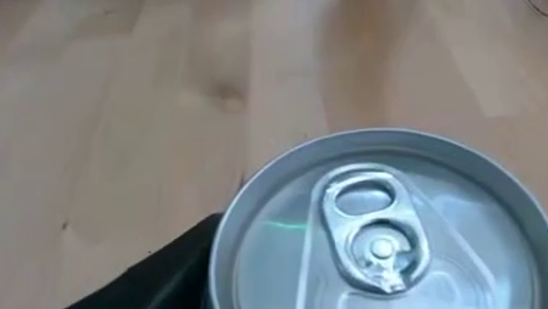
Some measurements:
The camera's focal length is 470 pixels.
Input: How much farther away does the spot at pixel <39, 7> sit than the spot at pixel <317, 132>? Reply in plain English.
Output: Looks like 16.4cm.
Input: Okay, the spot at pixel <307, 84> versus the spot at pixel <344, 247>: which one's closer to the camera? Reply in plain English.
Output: The spot at pixel <344, 247> is closer to the camera.
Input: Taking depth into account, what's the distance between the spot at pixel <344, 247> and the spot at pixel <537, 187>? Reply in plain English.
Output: About 18.7cm apart.
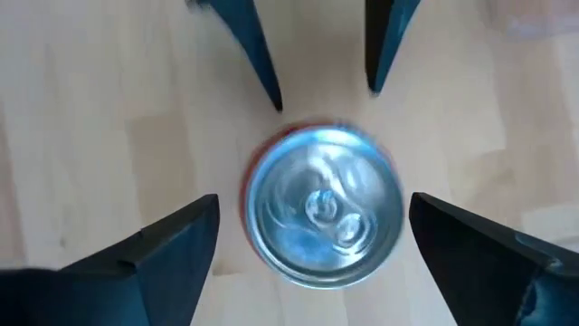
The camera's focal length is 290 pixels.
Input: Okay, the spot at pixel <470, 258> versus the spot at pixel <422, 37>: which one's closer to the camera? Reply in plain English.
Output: The spot at pixel <470, 258> is closer to the camera.
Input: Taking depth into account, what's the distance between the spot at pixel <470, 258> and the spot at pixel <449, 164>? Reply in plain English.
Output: About 15.8cm apart.
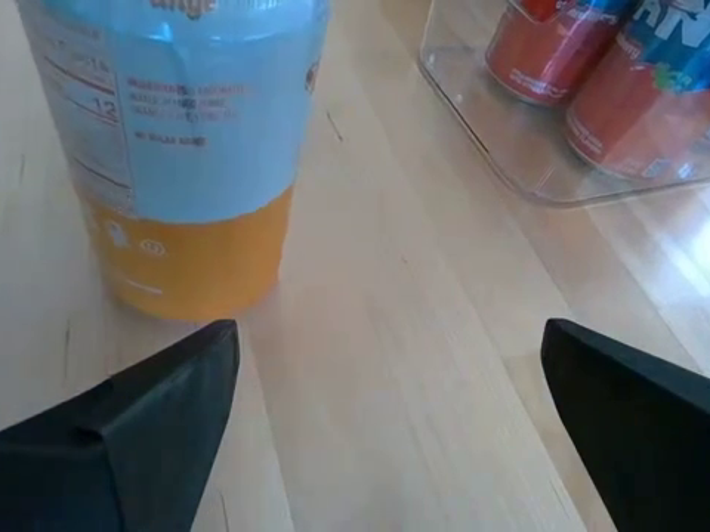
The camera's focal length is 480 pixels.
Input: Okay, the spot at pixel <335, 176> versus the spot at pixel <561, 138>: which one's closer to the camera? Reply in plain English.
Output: The spot at pixel <335, 176> is closer to the camera.
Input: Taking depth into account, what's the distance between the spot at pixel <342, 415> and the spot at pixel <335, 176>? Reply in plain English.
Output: About 11.6cm apart.
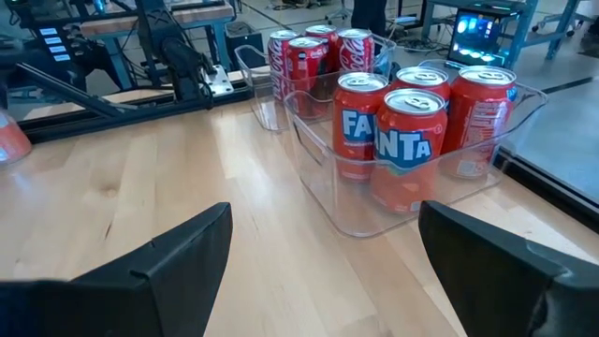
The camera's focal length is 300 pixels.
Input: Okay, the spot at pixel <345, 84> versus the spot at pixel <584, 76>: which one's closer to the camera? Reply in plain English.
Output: The spot at pixel <345, 84> is closer to the camera.
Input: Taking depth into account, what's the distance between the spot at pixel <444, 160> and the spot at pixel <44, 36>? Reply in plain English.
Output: About 223.1cm apart.
